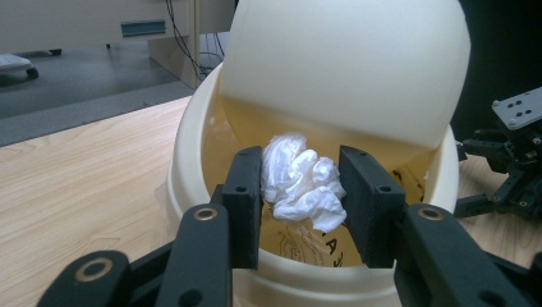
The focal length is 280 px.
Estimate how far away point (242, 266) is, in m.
0.077
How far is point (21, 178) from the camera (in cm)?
27.4
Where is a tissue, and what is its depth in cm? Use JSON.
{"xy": [302, 188], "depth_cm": 9.2}
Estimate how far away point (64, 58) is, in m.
1.798
